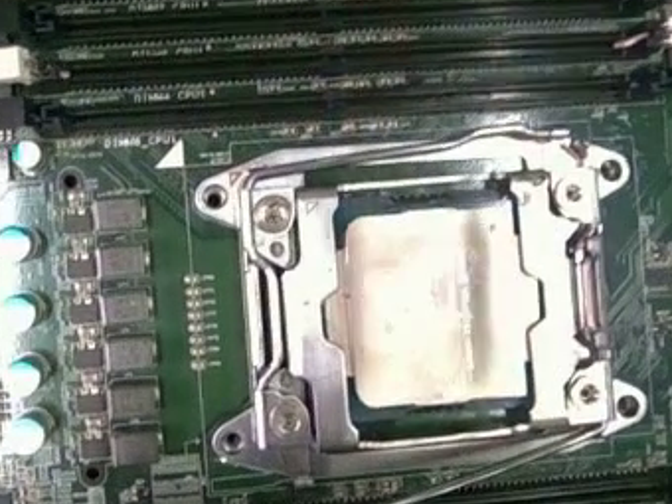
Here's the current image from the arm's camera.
- Tell me the distance between the camera and the point at (562, 151).
(1) 39.9 centimeters (2) 19.1 centimeters
- 2
- How far apart are the point at (562, 151) and the point at (244, 0) in real space, point to point?
(1) 1.8 centimeters (2) 5.0 centimeters (3) 8.3 centimeters (4) 3.0 centimeters
- 3
- Depth to the point at (244, 0), please.
(1) 147.5 centimeters (2) 36.0 centimeters (3) 17.8 centimeters (4) 72.9 centimeters
- 3
- How distant is the point at (293, 115) from the point at (449, 279)?
(1) 5.2 centimeters (2) 8.4 centimeters
- 1
- The point at (449, 279) — depth?
(1) 11.0 centimeters (2) 48.5 centimeters (3) 29.6 centimeters (4) 18.0 centimeters
- 4
- Find out if the point at (20, 168) is farther than 7.5 centimeters from the camera
(1) Yes (2) No
- 1
- How far into the scene is the point at (429, 64), counting from the camera?
(1) 12.4 centimeters (2) 8.3 centimeters (3) 18.5 centimeters
- 3
